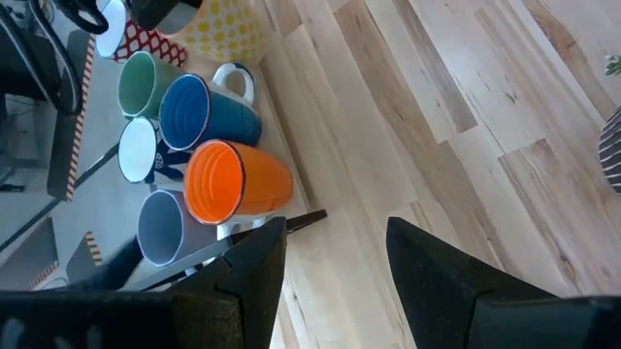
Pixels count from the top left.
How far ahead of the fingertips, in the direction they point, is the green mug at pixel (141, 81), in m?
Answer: Roughly 0.346 meters.
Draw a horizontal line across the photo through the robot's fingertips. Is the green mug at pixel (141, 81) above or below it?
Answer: The green mug at pixel (141, 81) appears above the robot's fingertips in the photo.
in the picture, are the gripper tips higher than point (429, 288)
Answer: Yes.
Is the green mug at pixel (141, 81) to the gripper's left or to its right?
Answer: It's left for the green mug at pixel (141, 81).
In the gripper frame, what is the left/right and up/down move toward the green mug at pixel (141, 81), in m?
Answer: The gripper should go 0.245 meters left and 0.033 meters up.
